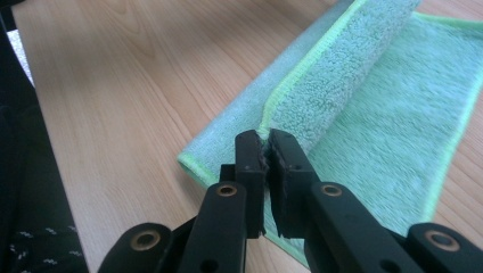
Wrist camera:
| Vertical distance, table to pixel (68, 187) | 0 cm |
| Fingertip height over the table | 5 cm |
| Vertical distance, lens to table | 15 cm |
